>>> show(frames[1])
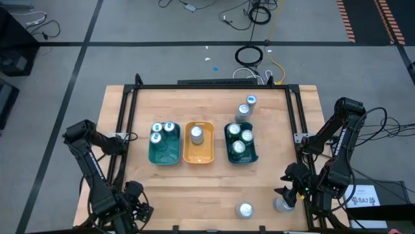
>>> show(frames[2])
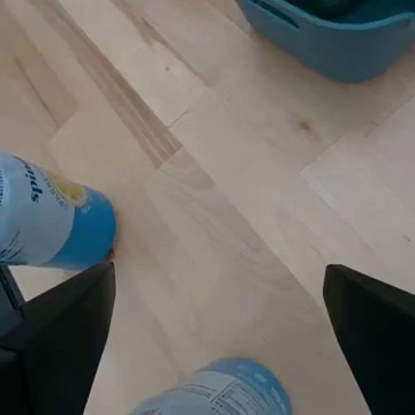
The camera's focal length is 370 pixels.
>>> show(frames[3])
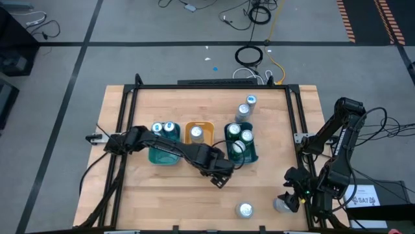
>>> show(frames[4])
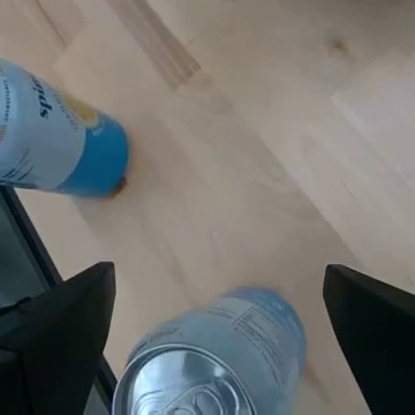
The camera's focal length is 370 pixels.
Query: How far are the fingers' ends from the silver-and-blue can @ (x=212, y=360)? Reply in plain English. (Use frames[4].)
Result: Something like 3.6 centimeters.
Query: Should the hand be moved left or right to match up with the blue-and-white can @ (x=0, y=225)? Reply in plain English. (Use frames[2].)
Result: For the blue-and-white can @ (x=0, y=225), it's left.
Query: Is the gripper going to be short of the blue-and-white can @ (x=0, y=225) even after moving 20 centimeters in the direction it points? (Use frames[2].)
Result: nope
